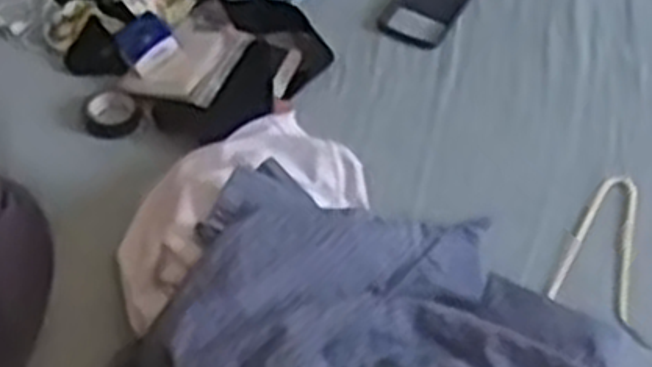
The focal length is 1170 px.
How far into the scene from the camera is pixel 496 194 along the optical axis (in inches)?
49.35

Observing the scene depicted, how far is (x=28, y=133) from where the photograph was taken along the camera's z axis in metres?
1.255

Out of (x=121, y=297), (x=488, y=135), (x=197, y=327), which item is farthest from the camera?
(x=488, y=135)

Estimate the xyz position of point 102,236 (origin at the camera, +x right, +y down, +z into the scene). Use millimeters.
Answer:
(-215, 51, 1158)

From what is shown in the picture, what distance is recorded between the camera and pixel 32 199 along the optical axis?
1.195 metres

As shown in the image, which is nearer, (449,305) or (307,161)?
(449,305)

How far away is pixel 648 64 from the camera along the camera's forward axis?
1.295 metres

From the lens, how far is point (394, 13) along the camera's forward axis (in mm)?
1345

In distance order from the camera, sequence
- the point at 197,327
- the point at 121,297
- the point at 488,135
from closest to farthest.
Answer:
1. the point at 197,327
2. the point at 121,297
3. the point at 488,135

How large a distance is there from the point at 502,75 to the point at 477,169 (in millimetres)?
120

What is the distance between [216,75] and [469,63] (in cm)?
29.2

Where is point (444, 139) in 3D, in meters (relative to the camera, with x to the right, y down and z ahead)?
(0.130, -0.048, 1.274)

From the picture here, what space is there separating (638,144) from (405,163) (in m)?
0.252

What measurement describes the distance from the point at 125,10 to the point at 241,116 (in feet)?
0.677

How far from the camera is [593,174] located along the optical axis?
124.1 cm

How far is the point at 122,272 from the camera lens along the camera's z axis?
111.9cm

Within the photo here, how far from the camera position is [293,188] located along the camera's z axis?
43.21 inches

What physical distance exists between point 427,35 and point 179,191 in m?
0.376

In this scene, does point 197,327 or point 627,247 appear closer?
point 197,327

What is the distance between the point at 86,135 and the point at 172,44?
0.134 m

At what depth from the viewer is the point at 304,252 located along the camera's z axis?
1042mm

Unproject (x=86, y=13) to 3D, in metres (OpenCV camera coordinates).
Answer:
(-0.269, -0.193, 1.342)

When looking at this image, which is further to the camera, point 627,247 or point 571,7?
point 571,7
